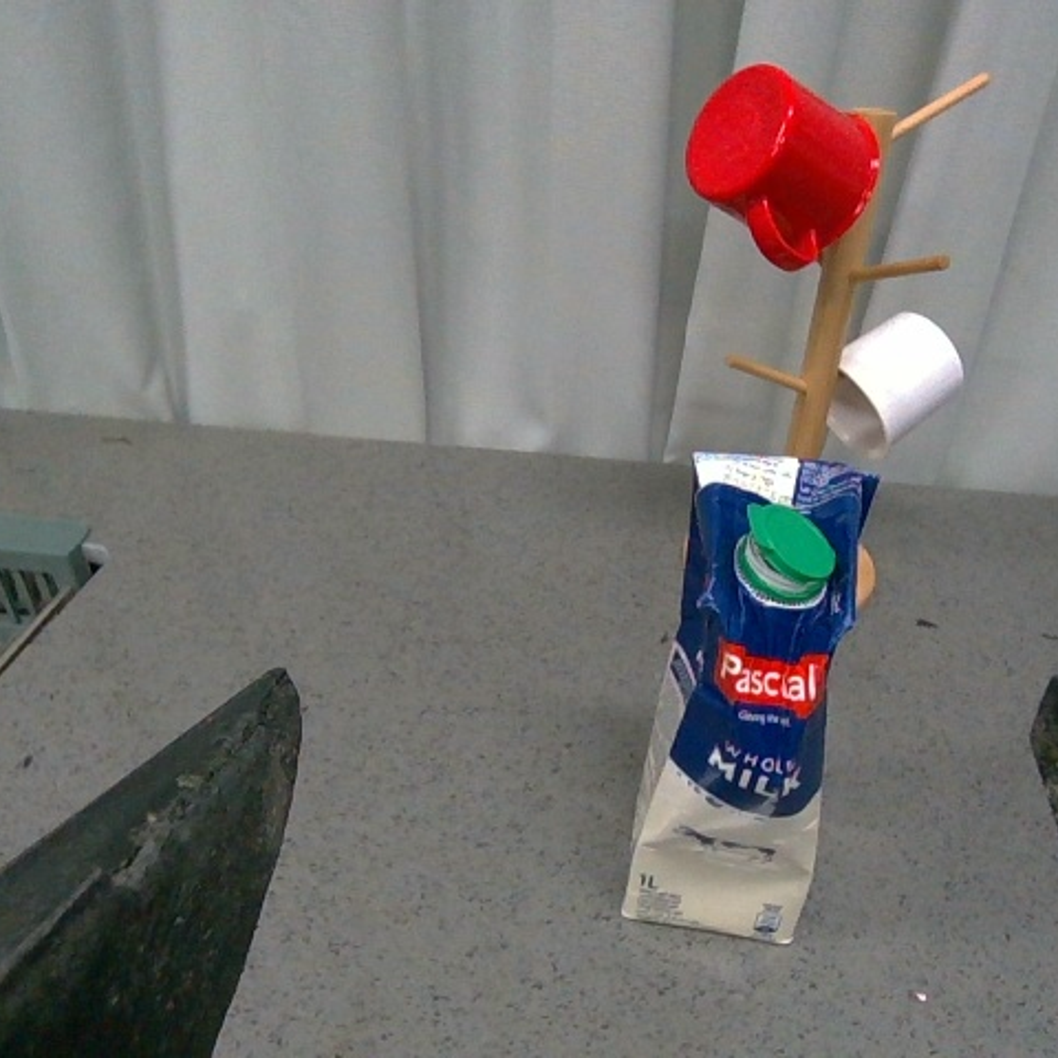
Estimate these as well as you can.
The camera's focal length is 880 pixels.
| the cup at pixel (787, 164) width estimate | 0.090 m. |
